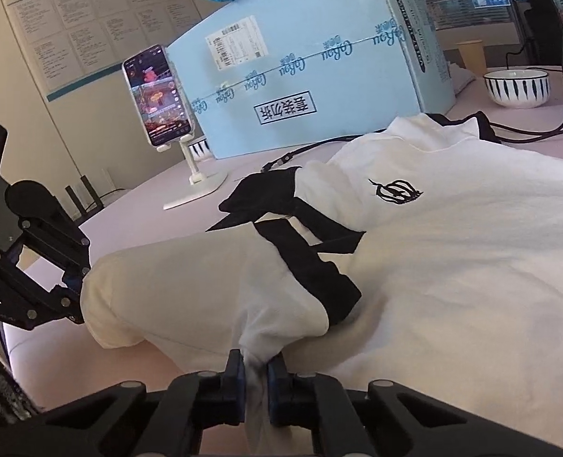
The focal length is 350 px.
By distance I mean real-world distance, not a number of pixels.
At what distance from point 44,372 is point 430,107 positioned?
546mm

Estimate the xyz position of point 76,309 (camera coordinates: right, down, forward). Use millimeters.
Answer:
(-145, 54, 216)

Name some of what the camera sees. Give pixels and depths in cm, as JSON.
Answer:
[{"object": "stand", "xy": [195, 178], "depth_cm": 59.2}, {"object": "shirt", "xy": [466, 247], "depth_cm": 17.1}, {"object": "striped bowl", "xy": [515, 88], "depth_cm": 39.8}]

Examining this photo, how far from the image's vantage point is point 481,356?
113 millimetres

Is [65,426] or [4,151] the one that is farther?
[4,151]

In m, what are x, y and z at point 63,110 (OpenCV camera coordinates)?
(-1.107, -0.658, 1.521)

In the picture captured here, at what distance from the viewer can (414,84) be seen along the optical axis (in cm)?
41.6

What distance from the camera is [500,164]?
0.242 metres

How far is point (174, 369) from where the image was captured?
198mm

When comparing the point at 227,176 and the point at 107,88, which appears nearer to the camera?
the point at 227,176

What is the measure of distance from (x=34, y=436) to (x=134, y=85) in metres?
0.572

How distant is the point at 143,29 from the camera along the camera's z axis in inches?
71.78

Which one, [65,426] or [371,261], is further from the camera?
[371,261]

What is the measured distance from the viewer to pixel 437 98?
0.466 metres

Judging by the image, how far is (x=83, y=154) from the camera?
5.278 ft

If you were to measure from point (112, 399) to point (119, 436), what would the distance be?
1.5cm

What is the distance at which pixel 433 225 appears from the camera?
0.199 meters

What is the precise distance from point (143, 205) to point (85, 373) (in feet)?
1.493
